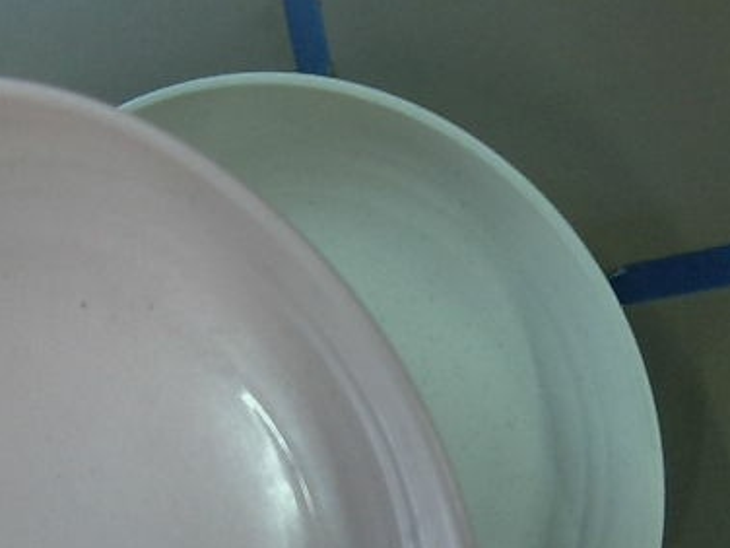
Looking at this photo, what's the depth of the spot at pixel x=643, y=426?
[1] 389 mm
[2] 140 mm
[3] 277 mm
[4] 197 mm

4

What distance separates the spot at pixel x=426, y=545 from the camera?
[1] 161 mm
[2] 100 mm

1

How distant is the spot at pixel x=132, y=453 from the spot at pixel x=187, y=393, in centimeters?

1.8 cm

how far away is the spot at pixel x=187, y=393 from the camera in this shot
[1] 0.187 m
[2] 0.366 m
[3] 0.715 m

1

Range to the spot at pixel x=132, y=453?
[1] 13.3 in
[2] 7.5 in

2

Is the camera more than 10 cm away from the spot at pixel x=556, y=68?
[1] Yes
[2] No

1

